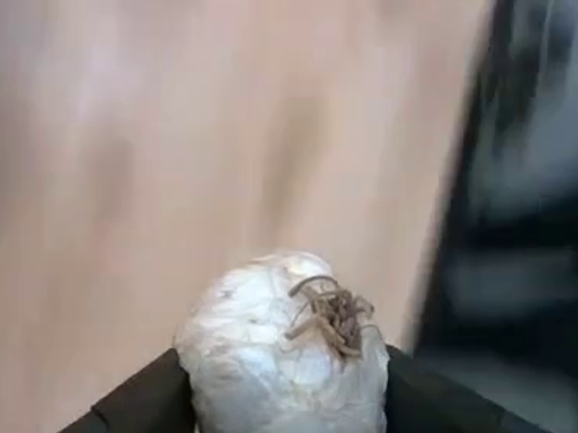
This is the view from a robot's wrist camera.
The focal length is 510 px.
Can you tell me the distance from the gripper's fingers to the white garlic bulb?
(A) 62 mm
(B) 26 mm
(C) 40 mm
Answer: B
